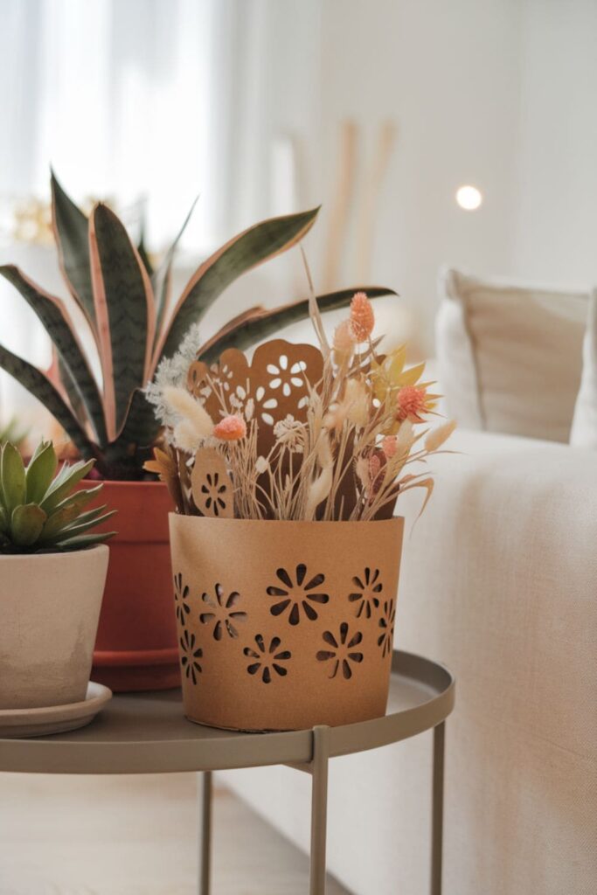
[request] What's the distance from my viewpoint to the flower cutout hole @ (297, 593) in meters?
[reply] 1.27 m
[request] Where along the depth axis is the dried flower arrangement, counting from the camera in meters?
[reply] 1.28 m
[request] Which of these is closer to the viewer: the surface at (341, 684) or the snake plant leaf @ (120, 312)?
[reply] the surface at (341, 684)
[request] Say the depth of the sofa cushion @ (510, 356). Give it in meters.
[reply] 1.98 m
[request] Is the separation between the surface at (62, 226) and the camera under 0.92 m?
[reply] no
[request] What is the true 3D distance from the dried flower arrangement @ (296, 427) to the surface at (62, 226) in meters?
[reply] 0.39 m
